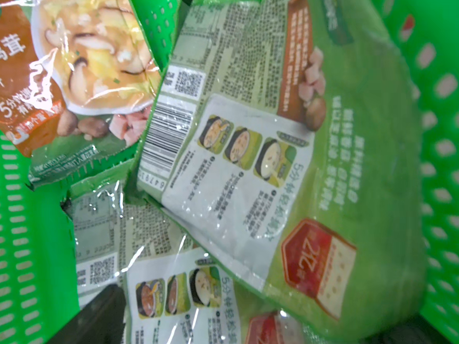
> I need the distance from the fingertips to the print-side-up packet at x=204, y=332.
It's 4.0 centimetres.
